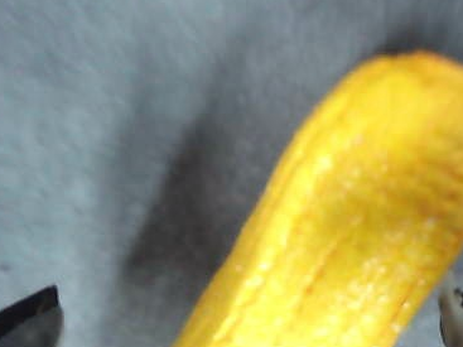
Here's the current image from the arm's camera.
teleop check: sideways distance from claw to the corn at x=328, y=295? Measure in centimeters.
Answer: right by 1.3 cm
